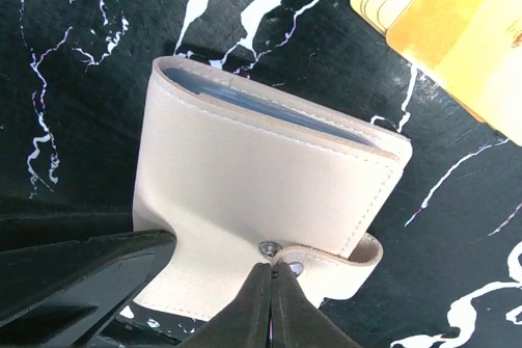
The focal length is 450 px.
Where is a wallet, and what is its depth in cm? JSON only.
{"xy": [268, 172], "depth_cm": 13.5}
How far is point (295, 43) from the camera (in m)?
0.122
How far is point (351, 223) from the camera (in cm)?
14.4
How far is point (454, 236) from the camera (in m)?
0.161
